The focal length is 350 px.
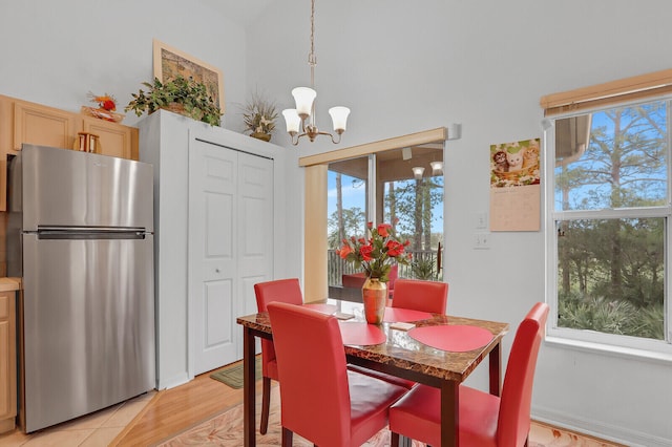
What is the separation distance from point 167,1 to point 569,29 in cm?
352

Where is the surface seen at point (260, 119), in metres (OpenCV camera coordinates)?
(-0.78, -1.09, 3.65)

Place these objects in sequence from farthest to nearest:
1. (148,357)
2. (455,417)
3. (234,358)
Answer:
(234,358) > (148,357) > (455,417)

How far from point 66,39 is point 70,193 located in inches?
59.3

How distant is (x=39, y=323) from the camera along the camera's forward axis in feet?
6.87

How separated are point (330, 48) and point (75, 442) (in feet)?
11.9

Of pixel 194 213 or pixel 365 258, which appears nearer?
pixel 365 258

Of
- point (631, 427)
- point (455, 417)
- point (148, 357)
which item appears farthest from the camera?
point (148, 357)

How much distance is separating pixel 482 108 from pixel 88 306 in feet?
9.93

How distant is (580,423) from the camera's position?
7.02 feet

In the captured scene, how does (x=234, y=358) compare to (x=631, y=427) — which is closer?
(x=631, y=427)

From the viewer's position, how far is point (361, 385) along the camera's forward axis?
1660 millimetres

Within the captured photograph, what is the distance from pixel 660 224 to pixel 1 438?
13.3ft

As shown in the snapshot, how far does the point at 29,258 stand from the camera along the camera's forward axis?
2.08 meters

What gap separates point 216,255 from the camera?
10.3 feet

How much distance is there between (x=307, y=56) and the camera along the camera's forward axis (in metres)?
3.68

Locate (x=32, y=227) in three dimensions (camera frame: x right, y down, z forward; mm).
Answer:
(-1810, 22, 2090)

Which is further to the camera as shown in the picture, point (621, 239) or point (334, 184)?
point (334, 184)

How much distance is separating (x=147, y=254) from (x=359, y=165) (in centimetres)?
197

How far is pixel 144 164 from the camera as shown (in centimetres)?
259

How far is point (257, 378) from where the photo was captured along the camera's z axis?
2.95 m

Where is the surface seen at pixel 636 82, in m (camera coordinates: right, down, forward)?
(1.70, -0.80, 1.99)

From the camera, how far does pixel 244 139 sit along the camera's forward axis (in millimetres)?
3387
